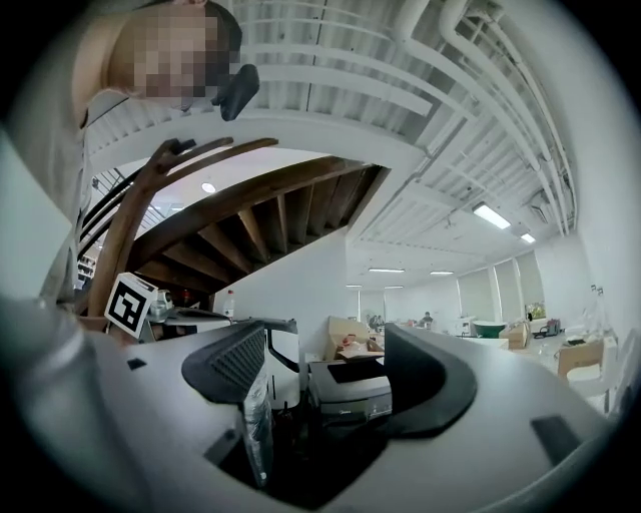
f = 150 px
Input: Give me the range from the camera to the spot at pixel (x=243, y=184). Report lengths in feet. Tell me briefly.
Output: Close to 2.8 feet.
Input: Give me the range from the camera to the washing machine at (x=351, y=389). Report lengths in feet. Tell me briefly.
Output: Close to 1.9 feet.
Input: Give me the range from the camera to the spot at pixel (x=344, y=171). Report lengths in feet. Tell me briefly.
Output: Close to 3.5 feet.
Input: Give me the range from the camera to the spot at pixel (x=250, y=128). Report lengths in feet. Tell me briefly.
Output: Close to 2.8 feet.
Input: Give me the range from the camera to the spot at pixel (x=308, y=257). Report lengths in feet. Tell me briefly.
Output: Close to 7.0 feet.
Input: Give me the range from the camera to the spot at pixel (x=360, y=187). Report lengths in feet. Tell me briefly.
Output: Close to 5.3 feet.
